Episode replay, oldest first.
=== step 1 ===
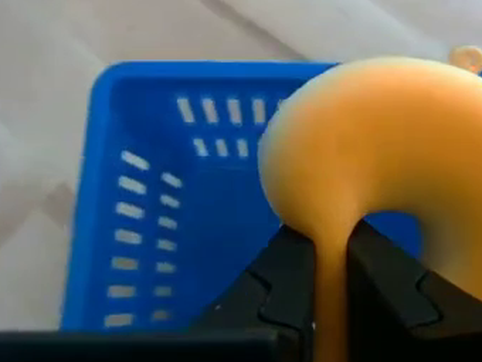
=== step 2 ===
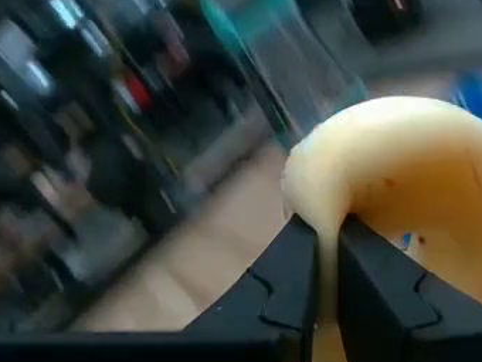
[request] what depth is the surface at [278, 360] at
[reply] approx. 3.8 cm
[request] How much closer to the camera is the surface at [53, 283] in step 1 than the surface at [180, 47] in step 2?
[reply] 411.3 cm
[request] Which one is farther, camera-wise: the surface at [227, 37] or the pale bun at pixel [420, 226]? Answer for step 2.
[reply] the surface at [227, 37]
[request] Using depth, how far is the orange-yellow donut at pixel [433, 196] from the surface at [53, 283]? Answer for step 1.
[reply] approx. 13.2 cm
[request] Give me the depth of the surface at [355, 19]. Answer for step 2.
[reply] approx. 386.5 cm
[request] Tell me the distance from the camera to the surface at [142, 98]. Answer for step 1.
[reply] approx. 12.4 cm
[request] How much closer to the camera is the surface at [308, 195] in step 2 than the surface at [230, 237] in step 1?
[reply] 6.6 cm
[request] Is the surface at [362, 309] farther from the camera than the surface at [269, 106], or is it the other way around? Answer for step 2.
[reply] the surface at [269, 106]
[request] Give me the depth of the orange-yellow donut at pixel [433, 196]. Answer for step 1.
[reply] approx. 9.8 cm
